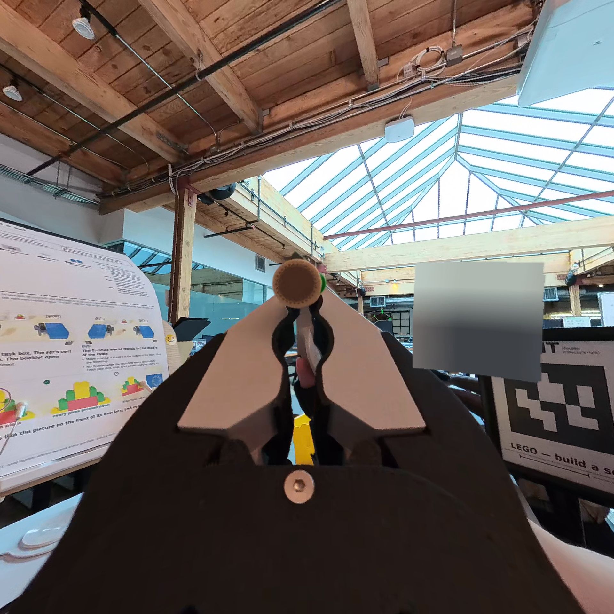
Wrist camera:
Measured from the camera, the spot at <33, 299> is 0.38 metres away.
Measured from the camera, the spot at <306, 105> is 2.61 metres away.
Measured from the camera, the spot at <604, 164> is 4.50 metres away.
